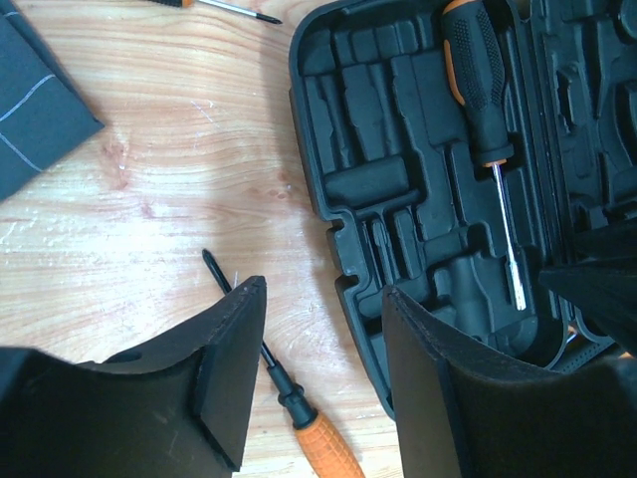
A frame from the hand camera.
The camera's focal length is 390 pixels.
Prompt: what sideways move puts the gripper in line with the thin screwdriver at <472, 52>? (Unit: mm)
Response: 83 mm right

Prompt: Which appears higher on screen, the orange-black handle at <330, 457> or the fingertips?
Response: the fingertips

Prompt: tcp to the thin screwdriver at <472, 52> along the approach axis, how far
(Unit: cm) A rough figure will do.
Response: 15 cm

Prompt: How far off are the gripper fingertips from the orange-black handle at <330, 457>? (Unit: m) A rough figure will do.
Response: 0.15 m

